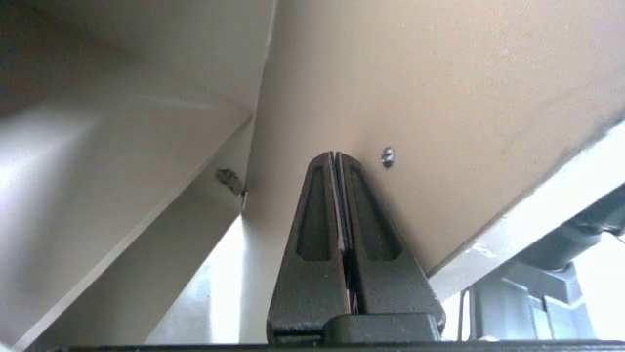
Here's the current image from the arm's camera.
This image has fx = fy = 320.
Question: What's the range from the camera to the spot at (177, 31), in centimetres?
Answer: 42.7 centimetres.

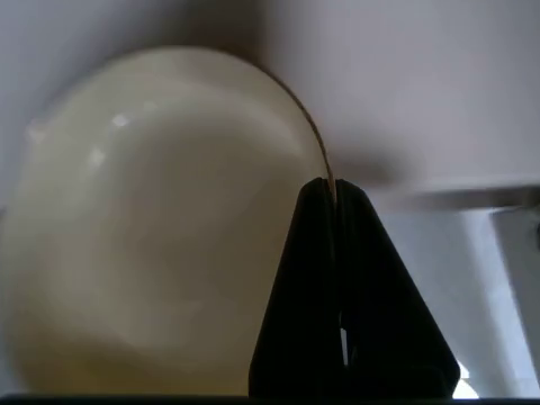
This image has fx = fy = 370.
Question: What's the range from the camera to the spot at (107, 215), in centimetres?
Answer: 17.9 centimetres.

